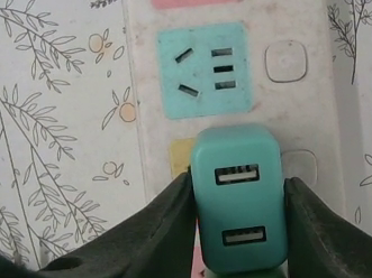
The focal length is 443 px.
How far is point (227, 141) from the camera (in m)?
0.128
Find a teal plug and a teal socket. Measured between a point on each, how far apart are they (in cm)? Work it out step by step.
Teal plug: at (237, 181), depth ~ 12.9 cm
Teal socket: at (205, 71), depth ~ 16.8 cm
Offset across the image ~ 3.9 cm
Depth offset = 16.8 - 12.9 = 3.9 cm
Straight-line distance = sqrt(offset across the image**2 + depth offset**2) = sqrt(3.9**2 + 3.9**2) = 5.5 cm
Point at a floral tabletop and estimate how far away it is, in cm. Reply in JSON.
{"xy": [18, 64], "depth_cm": 19.6}
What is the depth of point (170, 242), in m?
0.096
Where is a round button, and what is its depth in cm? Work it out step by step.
Location: (286, 61)
Opposite edges: (264, 61), (307, 61)
Span in the image = 307 - 264 = 43 px
Actual span ~ 1.6 cm
Depth = focal length * actual span / span in the image = 443 * 1.6 / 43 = 16.5 cm
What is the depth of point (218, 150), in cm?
12.7
